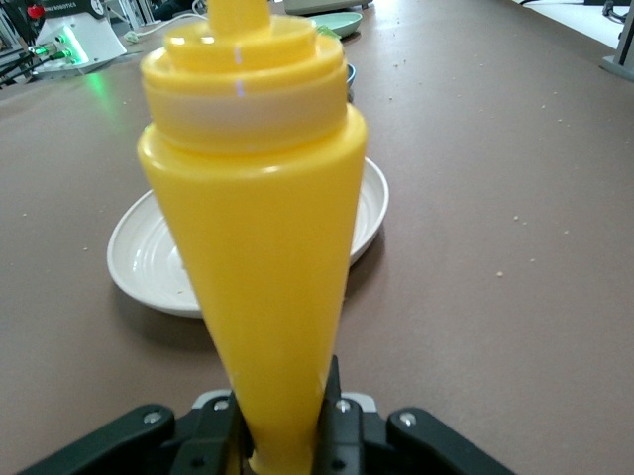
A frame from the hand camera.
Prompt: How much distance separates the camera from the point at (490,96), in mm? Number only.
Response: 429

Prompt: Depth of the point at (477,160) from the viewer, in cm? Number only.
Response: 32.4

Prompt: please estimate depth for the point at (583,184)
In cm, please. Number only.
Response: 27.5

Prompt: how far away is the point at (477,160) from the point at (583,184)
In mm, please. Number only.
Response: 80

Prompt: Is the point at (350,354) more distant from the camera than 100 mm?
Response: Yes

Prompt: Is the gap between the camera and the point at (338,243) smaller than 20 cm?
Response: Yes

